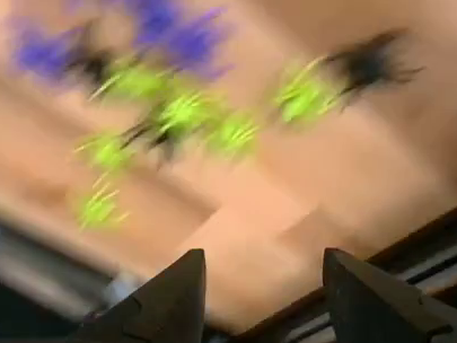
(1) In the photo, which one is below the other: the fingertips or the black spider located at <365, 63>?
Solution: the fingertips
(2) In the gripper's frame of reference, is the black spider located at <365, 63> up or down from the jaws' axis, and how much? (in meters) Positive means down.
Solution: -0.056
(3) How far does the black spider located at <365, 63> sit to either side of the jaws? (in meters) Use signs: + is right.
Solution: 0.039
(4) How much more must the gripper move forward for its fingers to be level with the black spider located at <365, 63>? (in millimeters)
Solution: 53
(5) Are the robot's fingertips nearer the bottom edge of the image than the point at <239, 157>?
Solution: yes
